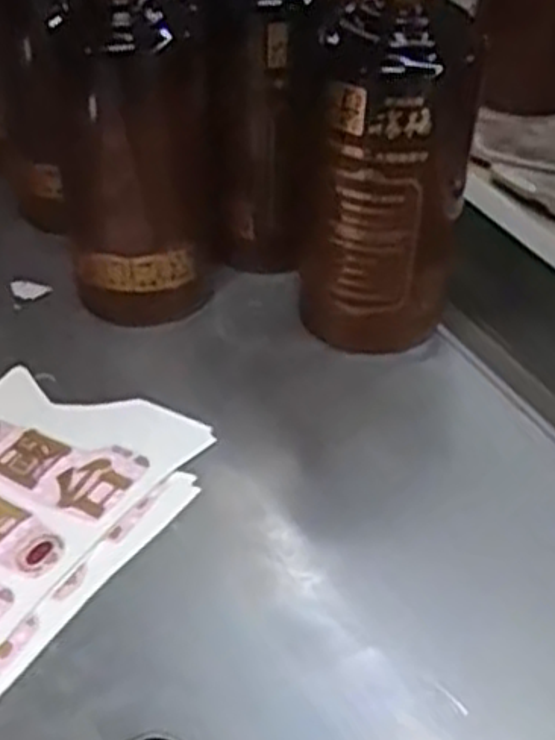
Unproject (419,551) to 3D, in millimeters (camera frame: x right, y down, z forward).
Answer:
(65, 83, 471)

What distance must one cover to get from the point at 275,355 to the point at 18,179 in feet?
0.68

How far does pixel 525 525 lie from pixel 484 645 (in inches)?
3.09

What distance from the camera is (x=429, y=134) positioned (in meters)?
0.49

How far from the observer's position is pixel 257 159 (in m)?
0.57

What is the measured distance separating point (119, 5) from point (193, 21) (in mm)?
45

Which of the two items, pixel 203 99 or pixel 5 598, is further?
pixel 203 99

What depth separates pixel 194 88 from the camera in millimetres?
523

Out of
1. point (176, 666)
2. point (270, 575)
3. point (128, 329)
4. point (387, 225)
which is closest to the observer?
point (176, 666)

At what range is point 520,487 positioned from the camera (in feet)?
1.66

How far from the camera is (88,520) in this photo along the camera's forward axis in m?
0.46

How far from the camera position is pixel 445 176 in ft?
1.67

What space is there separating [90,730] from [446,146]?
30.8 cm

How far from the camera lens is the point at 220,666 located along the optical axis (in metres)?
0.41

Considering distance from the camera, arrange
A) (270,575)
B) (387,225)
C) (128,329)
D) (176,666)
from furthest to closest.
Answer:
(128,329) > (387,225) > (270,575) > (176,666)

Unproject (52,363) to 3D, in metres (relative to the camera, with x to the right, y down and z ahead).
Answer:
(-0.121, -0.004, 0.549)

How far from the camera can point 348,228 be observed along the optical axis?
52.6 cm

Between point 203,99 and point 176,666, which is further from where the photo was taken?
point 203,99

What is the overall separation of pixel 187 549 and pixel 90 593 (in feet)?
0.16

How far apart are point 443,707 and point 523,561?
9.4cm

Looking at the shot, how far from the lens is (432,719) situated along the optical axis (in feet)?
1.30

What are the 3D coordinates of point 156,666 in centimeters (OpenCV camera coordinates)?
(-4.9, 12.0, 40.5)
